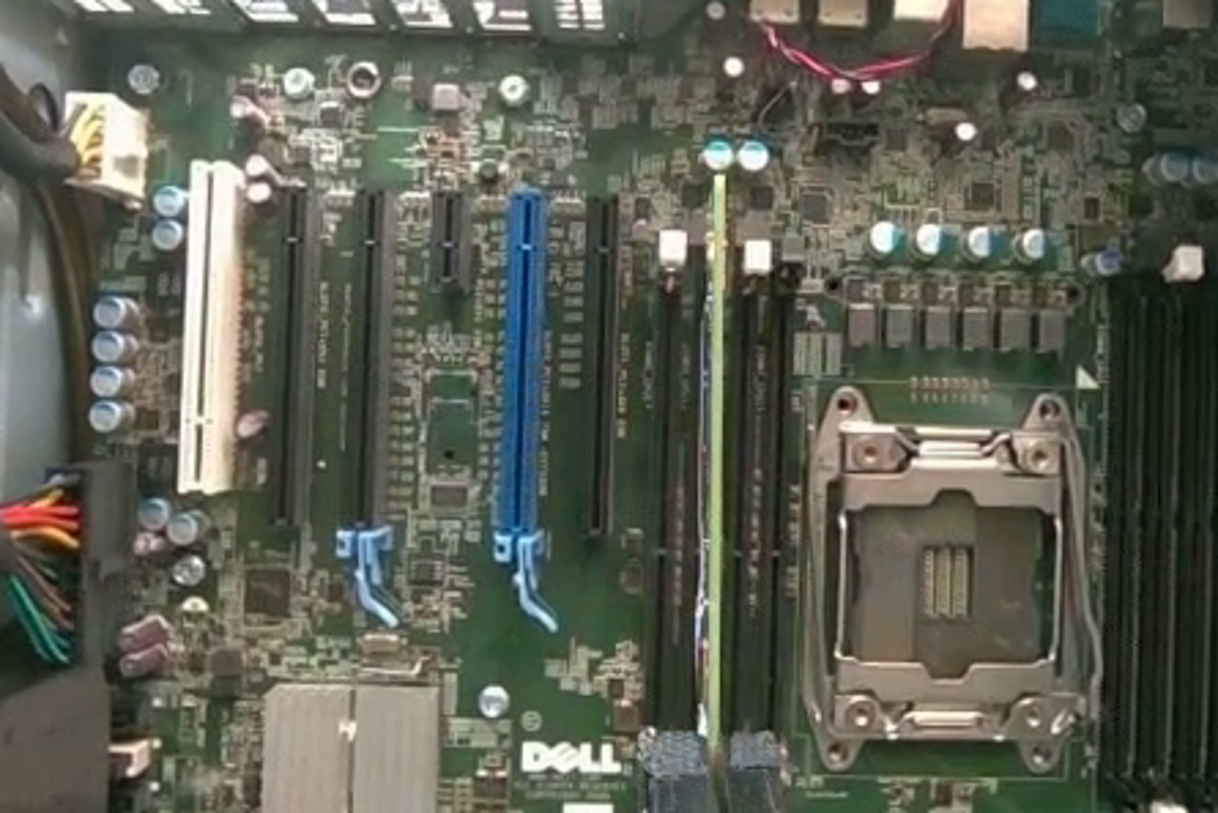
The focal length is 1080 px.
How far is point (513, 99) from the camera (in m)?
0.297
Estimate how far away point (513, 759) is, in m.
0.294
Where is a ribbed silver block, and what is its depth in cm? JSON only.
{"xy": [338, 759], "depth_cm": 28.5}
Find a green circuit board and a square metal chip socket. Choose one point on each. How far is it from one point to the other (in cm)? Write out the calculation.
Green circuit board: pixel (442, 436), depth ≈ 29.5 cm
Square metal chip socket: pixel (937, 573), depth ≈ 29.6 cm
Difference across the image ≈ 14.1 cm
Depth difference = 29.6 - 29.5 = 0.1 cm
Straight-line distance = √(difference across the image² + depth difference²) = √(14.1² + 0.1²) = 14.1 cm
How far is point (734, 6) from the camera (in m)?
0.297
